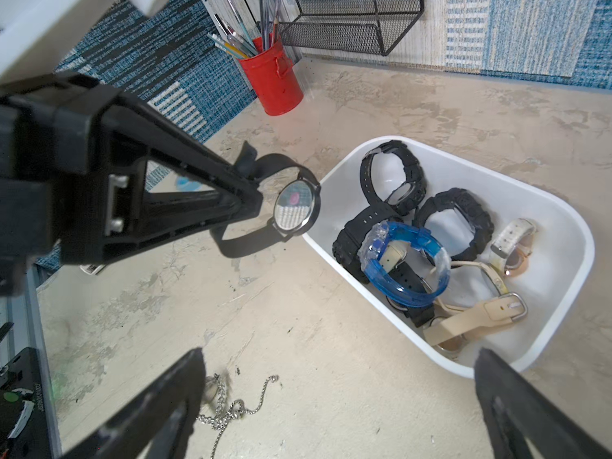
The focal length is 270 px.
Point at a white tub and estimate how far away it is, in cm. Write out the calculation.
Position in the image: (541, 281)
Edges: (325, 176), (562, 319)
Size in pixels = √((562 - 325)² + (319 - 176)²) = 277 px
Physical size ≈ 25.1 cm
Depth = focal length · physical size / size in pixels = 270 · 25.1 / 277 = 24.5 cm
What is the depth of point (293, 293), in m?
0.330
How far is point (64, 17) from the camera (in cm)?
9.3
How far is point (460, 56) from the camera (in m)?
0.500
